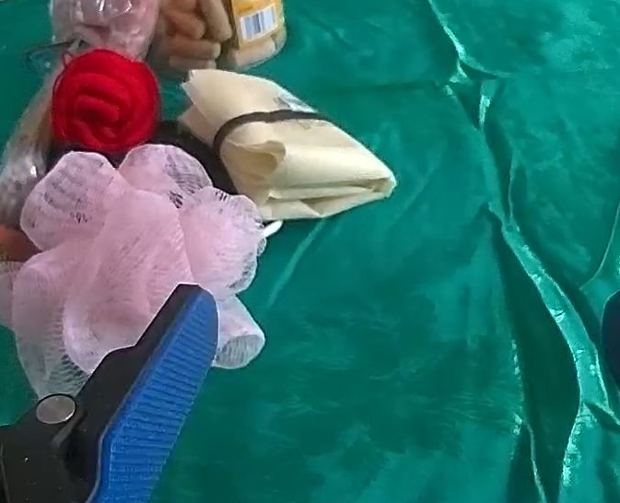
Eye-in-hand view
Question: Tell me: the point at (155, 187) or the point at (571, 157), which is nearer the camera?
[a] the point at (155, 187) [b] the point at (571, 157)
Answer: a

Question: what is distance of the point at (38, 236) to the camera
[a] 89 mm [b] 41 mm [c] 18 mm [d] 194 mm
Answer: d

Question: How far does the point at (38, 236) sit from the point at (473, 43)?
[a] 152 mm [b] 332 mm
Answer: b

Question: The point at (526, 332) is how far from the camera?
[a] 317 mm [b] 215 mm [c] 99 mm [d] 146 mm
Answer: b

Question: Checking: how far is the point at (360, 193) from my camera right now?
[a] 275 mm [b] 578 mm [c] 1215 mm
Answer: a

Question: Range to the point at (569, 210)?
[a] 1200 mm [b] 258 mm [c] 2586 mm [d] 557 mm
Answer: b

